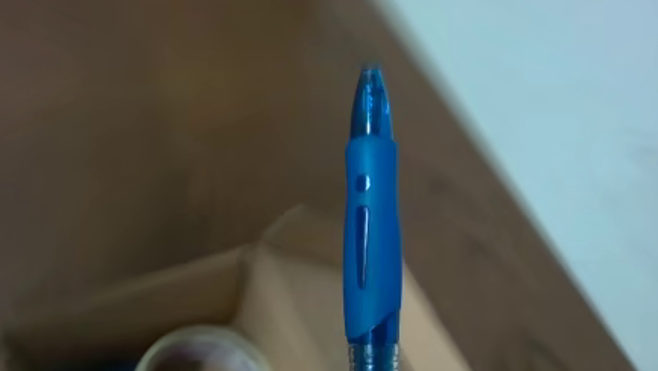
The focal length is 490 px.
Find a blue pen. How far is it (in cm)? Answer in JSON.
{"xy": [372, 232], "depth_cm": 9.1}
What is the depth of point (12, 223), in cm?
37.3
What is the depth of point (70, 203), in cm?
39.7
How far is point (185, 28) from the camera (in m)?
0.564
